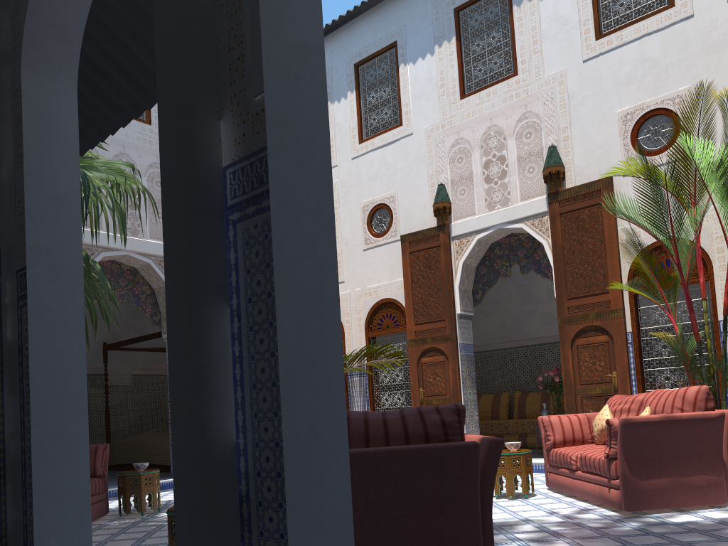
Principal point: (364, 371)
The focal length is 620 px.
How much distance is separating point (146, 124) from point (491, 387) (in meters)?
5.39

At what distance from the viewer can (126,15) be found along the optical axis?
2.45 m

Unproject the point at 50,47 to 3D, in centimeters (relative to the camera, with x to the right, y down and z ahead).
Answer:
(-85, -88, 169)

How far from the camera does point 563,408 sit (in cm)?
662

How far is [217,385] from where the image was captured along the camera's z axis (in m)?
1.25

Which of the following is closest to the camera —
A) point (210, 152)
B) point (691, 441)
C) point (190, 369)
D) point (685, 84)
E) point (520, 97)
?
point (190, 369)

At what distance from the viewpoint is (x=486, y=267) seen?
21.2 feet

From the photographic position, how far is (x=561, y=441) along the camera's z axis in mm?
4489

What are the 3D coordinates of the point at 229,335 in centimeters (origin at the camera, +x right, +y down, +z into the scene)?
(-28, -7, 129)

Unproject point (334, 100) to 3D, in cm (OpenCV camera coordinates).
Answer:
(-36, -327, 752)

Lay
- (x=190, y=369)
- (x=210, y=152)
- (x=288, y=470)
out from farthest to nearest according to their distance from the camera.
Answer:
(x=210, y=152)
(x=190, y=369)
(x=288, y=470)

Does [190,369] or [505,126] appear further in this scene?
[505,126]

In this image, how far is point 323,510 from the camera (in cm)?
101

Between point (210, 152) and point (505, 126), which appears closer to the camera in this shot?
point (210, 152)

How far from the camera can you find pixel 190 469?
1190 millimetres

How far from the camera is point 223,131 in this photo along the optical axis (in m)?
1.31

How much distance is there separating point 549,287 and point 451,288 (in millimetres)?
2391

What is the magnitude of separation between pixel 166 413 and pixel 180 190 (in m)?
8.64

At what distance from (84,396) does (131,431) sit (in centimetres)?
774

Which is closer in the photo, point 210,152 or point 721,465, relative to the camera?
point 210,152

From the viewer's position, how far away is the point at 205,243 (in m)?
1.26

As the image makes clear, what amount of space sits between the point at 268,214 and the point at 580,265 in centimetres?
477

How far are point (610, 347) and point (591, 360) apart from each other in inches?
7.7
